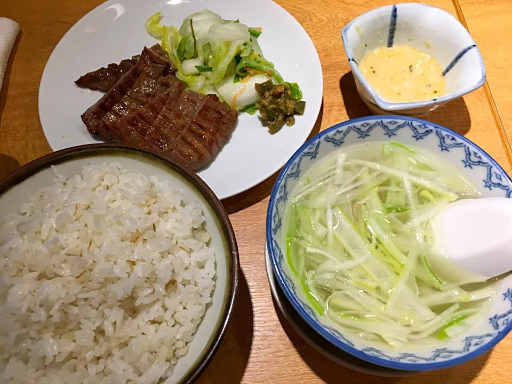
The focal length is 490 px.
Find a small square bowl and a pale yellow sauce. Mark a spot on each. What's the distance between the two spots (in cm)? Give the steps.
Small square bowl: at (418, 37), depth: about 34.6 cm
Pale yellow sauce: at (404, 74), depth: about 34.3 cm
Offset across the image: about 2.9 cm
Depth offset = 34.6 - 34.3 = 0.3 cm
Straight-line distance = sqrt(offset across the image^2 + depth offset^2) = sqrt(2.9^2 + 0.3^2) = 2.9 cm
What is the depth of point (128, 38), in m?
0.380
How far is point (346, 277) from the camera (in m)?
0.254
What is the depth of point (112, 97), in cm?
34.5
